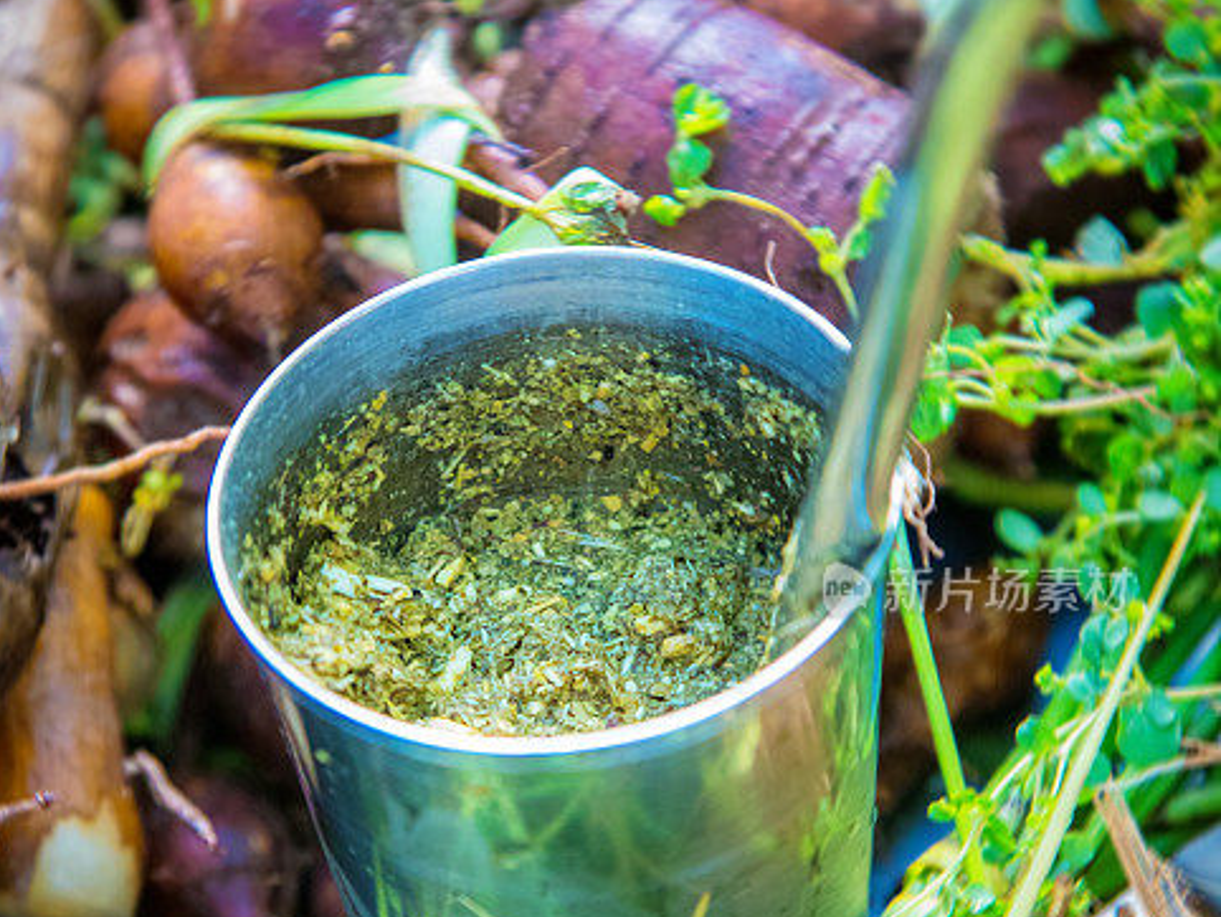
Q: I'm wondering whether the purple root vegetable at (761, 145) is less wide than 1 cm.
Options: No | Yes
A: No
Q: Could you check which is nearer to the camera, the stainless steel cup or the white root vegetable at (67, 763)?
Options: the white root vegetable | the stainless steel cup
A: the stainless steel cup
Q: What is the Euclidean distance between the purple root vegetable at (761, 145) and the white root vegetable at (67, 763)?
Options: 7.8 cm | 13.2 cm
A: 13.2 cm
